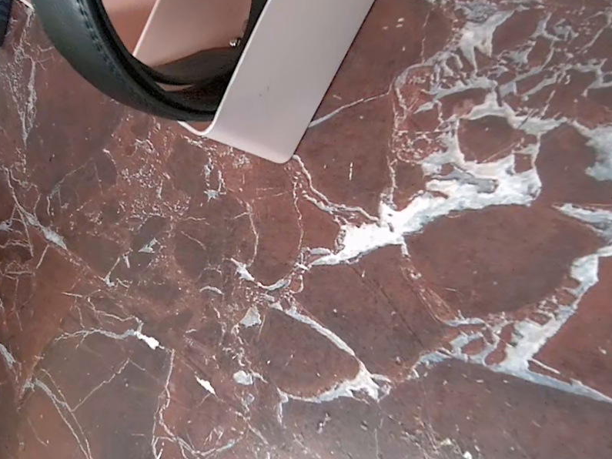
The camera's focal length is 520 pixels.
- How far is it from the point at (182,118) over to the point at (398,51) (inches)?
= 4.6
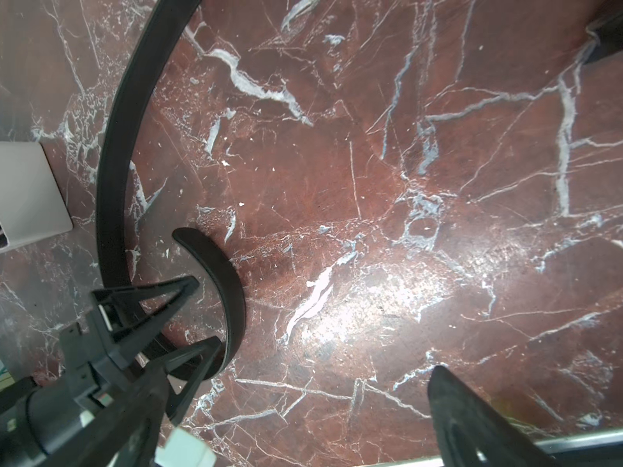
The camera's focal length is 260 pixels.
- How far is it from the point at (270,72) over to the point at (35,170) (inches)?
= 13.5
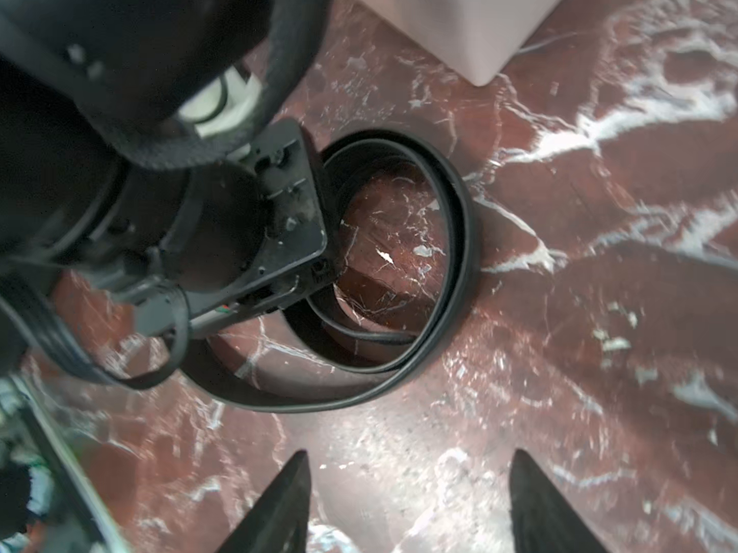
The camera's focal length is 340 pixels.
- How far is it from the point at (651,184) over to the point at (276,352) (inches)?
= 10.3
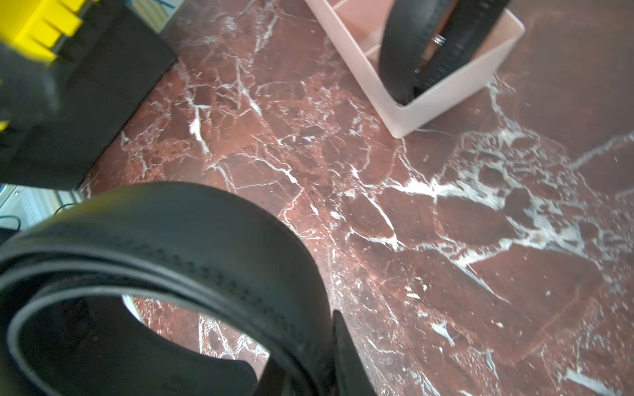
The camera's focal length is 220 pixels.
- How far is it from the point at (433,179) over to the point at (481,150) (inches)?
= 2.2
